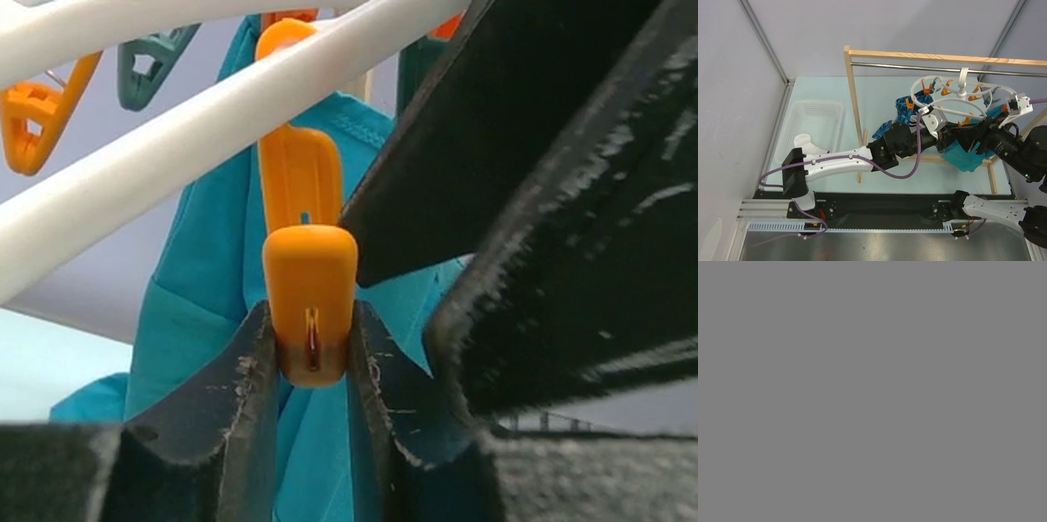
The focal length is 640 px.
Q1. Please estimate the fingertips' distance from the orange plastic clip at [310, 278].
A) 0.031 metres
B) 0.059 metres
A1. A) 0.031 metres

